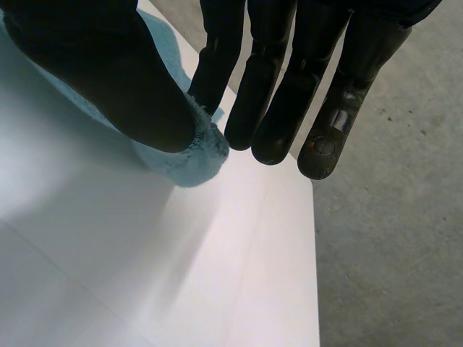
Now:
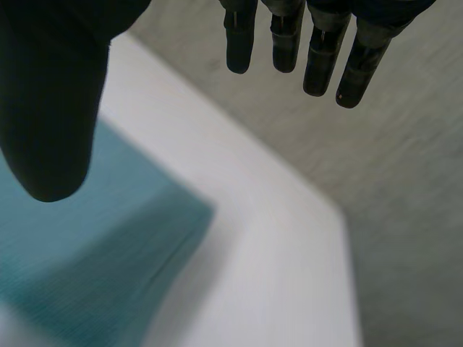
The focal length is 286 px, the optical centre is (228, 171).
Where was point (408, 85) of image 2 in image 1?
[393, 58]
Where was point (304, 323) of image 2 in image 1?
[271, 268]
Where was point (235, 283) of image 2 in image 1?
[210, 225]
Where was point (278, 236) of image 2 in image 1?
[253, 189]
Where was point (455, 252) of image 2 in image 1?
[405, 222]
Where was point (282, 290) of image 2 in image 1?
[253, 238]
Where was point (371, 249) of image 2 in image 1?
[333, 215]
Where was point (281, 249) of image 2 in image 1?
[255, 201]
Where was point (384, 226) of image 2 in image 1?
[348, 194]
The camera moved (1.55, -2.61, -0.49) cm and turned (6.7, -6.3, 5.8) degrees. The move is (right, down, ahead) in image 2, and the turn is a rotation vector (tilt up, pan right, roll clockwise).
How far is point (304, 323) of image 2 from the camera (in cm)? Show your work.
Same point in image 1: (271, 268)
Lens distortion: small
Without the rotation = (271, 268) rotated by (-6.7, 6.3, -5.8) degrees = (319, 303)
Disparity in y = 303 − 323 = -20 px
Pixels from centre = 303 − 171 = 132 px
Depth = (focal length × move down − pixels from centre × move ahead) / disparity = (286 × (-2.61) − 132 × (-0.49)) / (-20) = (-746.46 − (-64.68)) / (-20) = -681.78 / (-20) = 34.1 cm
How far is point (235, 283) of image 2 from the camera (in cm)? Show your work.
Same point in image 1: (210, 225)
Lens distortion: small
Without the rotation = (210, 225) rotated by (-6.7, 6.3, -5.8) degrees = (249, 261)
Disparity in y = 261 − 283 = -22 px
Pixels from centre = 261 − 171 = 90 px
Depth = (focal length × move down − pixels from centre × move ahead) / disparity = (286 × (-2.61) − 90 × (-0.49)) / (-22) = (-746.46 − (-44.1)) / (-22) = -702.36 / (-22) = 31.9 cm
